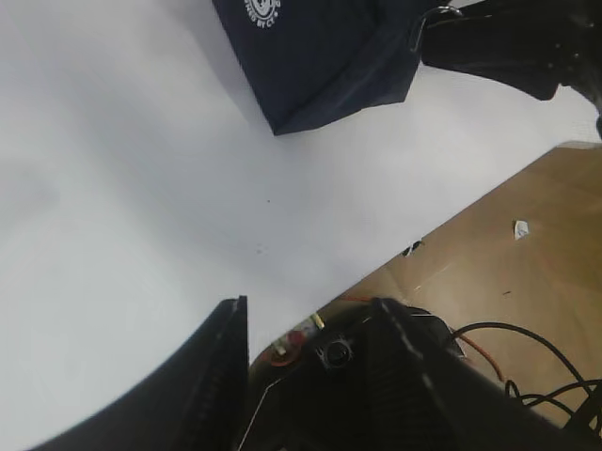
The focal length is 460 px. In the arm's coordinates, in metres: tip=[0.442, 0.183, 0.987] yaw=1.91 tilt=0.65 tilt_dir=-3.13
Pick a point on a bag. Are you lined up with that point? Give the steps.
Bag: pixel (320, 56)
Going straight down, the gripper lands at: (227, 325)
Gap right in the image ≈ 0.038 m
Gap up in the image ≈ 0.162 m
Image right, in the arm's axes = (cos(yaw), sin(yaw)) = (cos(1.91), sin(1.91)) = (-0.333, 0.943)
Image up, in the arm's axes = (-sin(yaw), cos(yaw)) = (-0.943, -0.333)
Move = gap right * image right + gap up * image up = 0.038 * (-0.333, 0.943) + 0.162 * (-0.943, -0.333) = (-0.165, -0.018) m
Target = tip + move = (0.442, 0.183) + (-0.165, -0.018) = (0.277, 0.165) m
Distance to move = sqrt((-0.165)^2 + (-0.018)^2) = 0.166 m
Lined up (within 0.02 m)? 0.166 >= 0.02, so no
